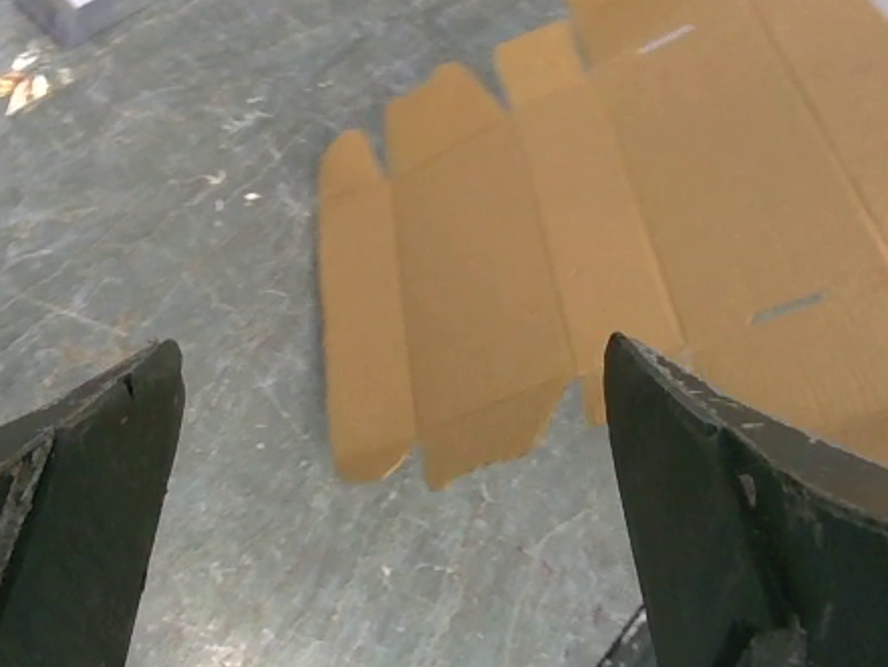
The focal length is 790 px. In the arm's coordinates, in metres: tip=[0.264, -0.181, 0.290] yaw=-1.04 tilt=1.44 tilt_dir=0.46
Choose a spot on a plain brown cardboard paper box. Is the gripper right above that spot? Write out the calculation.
Plain brown cardboard paper box: pixel (754, 190)
Going straight down, the gripper lands at: (112, 582)
Offset right in the picture: about 0.214 m
Offset up in the picture: about 0.148 m
Picture right, in the arm's axes = (cos(yaw), sin(yaw)) = (cos(-1.04), sin(-1.04)) = (0.506, -0.862)
Picture up, in the arm's axes = (-sin(yaw), cos(yaw)) = (0.862, 0.506)
Move = offset right * picture right + offset up * picture up = 0.214 * (0.506, -0.862) + 0.148 * (0.862, 0.506) = (0.236, -0.110) m
New position = tip + move = (0.264, -0.181) + (0.236, -0.110) = (0.500, -0.291) m
Length of the move = sqrt(0.236^2 + (-0.110)^2) = 0.260 m
Lined up (within 0.02 m)? 0.260 >= 0.02, so no
